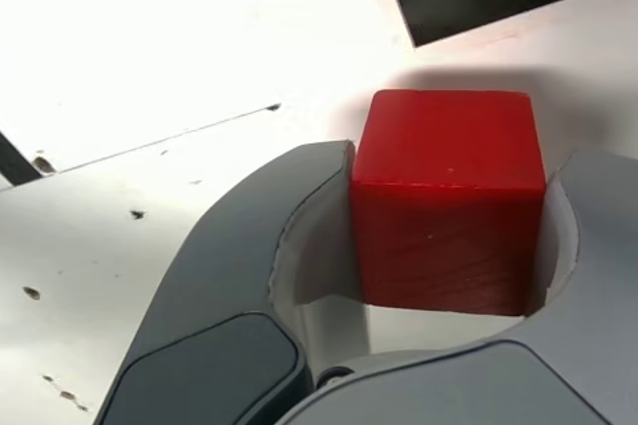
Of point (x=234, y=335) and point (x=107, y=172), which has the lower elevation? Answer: Point (x=107, y=172).
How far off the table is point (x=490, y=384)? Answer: ~0.114 m.
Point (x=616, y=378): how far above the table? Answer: ~0.111 m.
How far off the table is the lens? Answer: ~0.147 m.
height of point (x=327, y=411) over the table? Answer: ~0.119 m.
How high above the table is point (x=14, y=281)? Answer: ~0.000 m.
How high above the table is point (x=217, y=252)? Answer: ~0.091 m.
